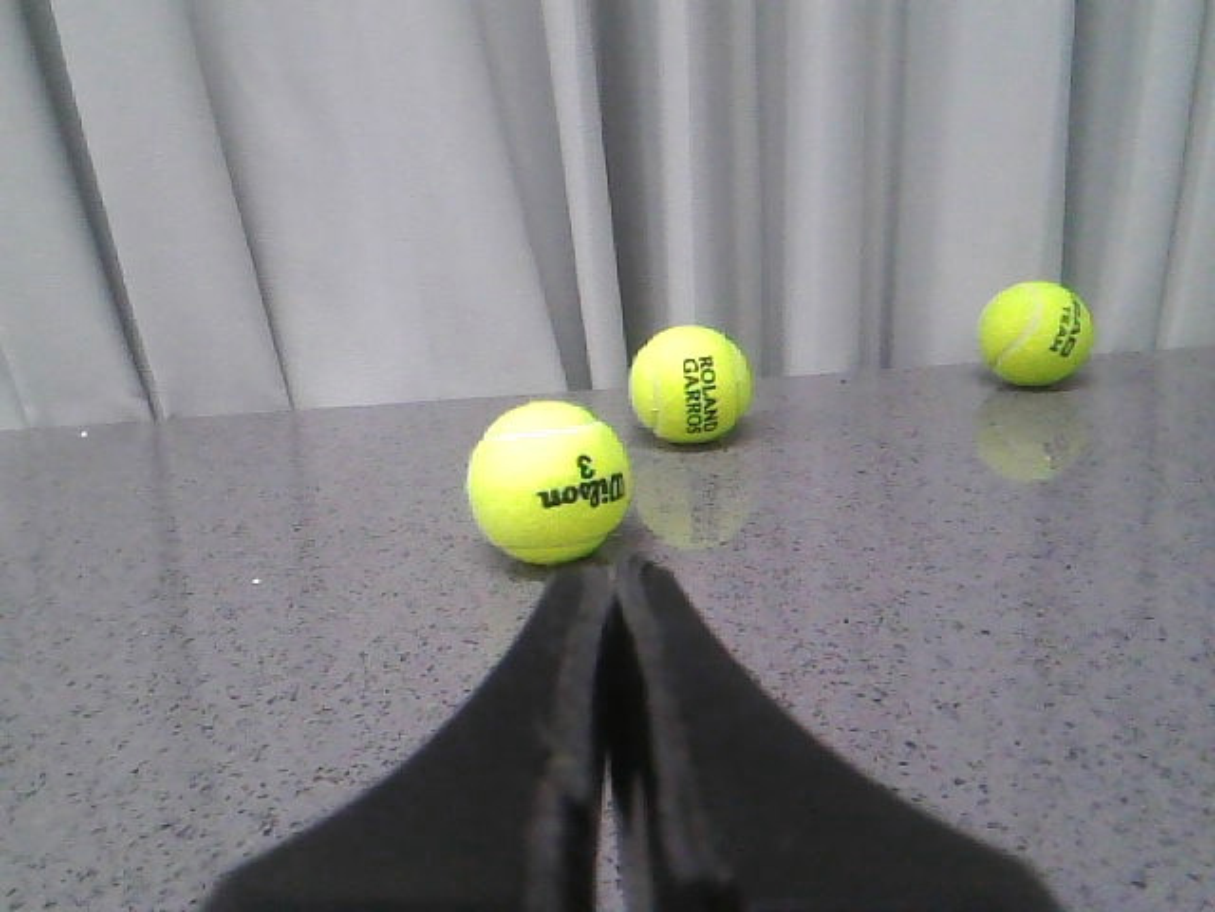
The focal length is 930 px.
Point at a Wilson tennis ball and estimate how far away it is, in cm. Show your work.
Pixel: (551, 483)
Endpoints: (489, 539), (605, 424)
Size in the image = √((605 - 489)² + (539 - 424)²) = 163 px
Real size ≈ 6.6 cm
Distance from the camera = focal length × real size / size in the image = 930 × 6.6 / 163 = 37.7 cm
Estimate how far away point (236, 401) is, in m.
0.666
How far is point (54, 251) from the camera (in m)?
0.625
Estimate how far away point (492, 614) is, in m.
0.355
